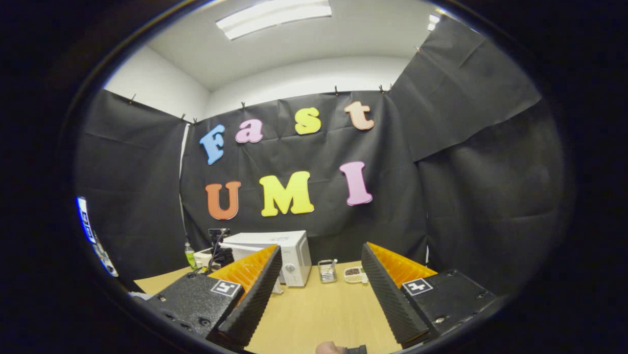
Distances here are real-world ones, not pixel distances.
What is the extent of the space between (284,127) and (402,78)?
0.998m

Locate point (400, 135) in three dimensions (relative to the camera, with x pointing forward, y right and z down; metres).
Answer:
(1.025, 0.620, -0.342)

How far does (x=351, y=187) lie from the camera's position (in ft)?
3.199

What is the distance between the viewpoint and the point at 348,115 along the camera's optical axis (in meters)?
1.125

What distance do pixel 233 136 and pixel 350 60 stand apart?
1.963 meters

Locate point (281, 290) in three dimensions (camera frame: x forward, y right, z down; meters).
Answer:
(0.518, -0.134, 0.533)

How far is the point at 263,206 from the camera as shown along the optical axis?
1024 millimetres

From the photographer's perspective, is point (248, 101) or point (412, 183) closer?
point (412, 183)

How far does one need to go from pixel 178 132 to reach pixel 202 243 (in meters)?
1.111

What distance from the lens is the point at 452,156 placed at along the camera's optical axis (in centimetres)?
61.3

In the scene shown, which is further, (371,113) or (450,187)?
(371,113)

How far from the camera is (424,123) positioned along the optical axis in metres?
0.786

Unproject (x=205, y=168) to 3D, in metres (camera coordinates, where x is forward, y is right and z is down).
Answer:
(1.104, -0.863, -0.088)

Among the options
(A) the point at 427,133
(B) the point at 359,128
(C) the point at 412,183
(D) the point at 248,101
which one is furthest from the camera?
(D) the point at 248,101

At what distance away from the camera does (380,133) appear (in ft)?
3.413

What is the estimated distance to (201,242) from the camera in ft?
3.192

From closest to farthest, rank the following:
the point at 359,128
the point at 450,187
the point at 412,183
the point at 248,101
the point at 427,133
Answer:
the point at 450,187 → the point at 427,133 → the point at 412,183 → the point at 359,128 → the point at 248,101

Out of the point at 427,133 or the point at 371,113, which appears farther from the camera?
the point at 371,113

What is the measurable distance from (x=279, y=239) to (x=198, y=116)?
2.271 meters

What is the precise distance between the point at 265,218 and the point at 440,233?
3.663 ft

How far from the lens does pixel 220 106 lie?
5.964 ft

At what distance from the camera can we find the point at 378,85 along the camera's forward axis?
1.211 meters

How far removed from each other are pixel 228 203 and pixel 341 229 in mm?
795
